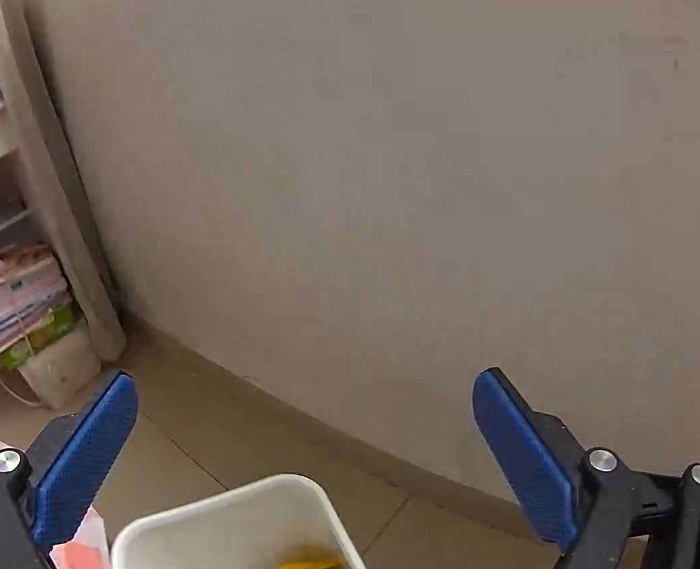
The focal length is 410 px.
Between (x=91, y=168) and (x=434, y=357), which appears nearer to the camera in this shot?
(x=434, y=357)

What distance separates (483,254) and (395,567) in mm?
445

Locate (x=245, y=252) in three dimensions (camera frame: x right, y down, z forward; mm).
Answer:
(-145, -44, 559)

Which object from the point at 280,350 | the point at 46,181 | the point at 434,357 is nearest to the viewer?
the point at 434,357

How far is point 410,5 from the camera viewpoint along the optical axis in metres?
0.27

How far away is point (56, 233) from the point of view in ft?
2.56

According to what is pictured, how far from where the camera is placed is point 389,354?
1.598 feet

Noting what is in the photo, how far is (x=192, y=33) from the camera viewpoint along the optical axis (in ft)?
1.34

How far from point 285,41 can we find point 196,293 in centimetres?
48.8

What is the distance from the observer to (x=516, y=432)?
0.290ft

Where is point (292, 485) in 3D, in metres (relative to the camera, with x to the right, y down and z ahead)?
(-0.052, 0.196, 0.367)

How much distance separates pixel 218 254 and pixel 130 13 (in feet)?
1.32

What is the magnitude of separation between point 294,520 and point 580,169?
43.0cm

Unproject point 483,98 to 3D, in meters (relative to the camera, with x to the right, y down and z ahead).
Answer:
(0.104, -0.137, 0.279)

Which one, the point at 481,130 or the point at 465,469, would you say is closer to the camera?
the point at 481,130

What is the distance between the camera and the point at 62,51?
621 mm

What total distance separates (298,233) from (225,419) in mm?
486

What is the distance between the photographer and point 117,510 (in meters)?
0.59

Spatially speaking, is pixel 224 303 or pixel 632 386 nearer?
pixel 632 386

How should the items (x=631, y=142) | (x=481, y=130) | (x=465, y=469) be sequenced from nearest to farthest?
(x=631, y=142)
(x=481, y=130)
(x=465, y=469)

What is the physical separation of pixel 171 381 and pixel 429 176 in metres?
0.80

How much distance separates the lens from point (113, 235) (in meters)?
0.86

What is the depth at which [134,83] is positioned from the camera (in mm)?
527
